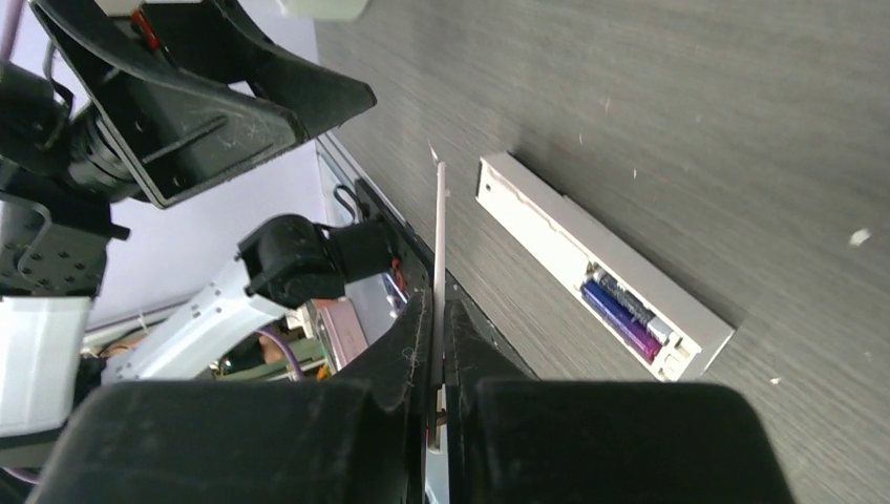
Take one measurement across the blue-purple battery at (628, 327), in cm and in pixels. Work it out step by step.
Actual size ≈ 4.4 cm
Edge pixels: (584, 283), (656, 355)
Size in pixels = √((656 − 584)² + (355 − 283)²) = 102 px
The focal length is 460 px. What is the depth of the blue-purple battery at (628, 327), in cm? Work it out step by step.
Distance from the camera = focal length × actual size / size in pixels = 460 × 4.4 / 102 = 19.8 cm
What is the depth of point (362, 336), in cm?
82.1
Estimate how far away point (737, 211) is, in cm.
16.1
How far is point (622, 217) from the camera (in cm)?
21.0
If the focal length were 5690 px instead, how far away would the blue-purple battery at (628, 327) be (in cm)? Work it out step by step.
Distance from the camera = focal length × actual size / size in pixels = 5690 × 4.4 / 102 = 245.5 cm
